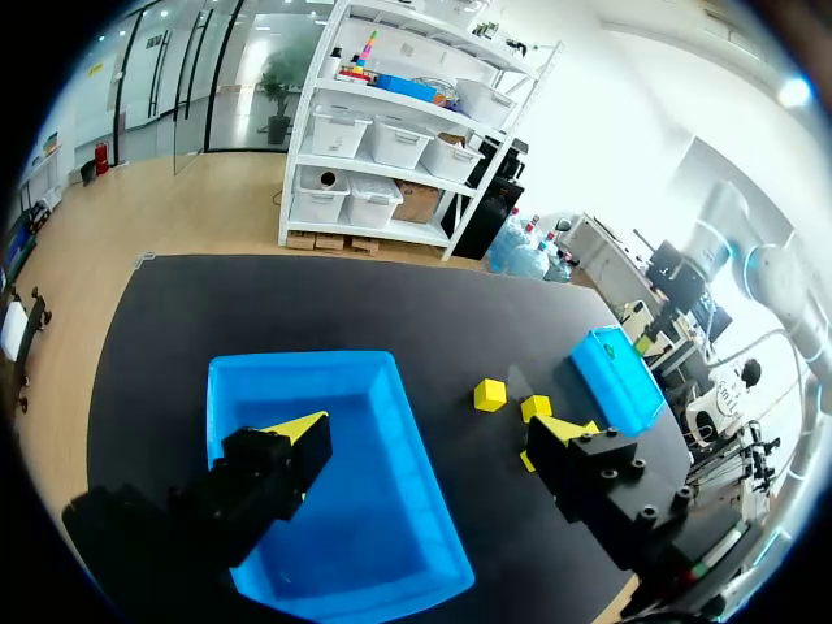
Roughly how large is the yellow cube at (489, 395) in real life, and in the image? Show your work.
Actual size ≈ 4.2 cm
Edges: (473, 395), (506, 395)
Apparent size = 506 - 473 = 33 px
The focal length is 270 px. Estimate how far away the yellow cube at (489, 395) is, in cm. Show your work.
Depth = focal length · actual size / apparent size = 270 · 4.2 / 33 = 34.4 cm
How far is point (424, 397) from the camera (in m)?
0.317
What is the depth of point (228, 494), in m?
0.044
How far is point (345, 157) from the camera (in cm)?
116.7
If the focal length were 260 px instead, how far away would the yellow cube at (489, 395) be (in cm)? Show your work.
Depth = focal length · actual size / apparent size = 260 · 4.2 / 33 = 33.1 cm
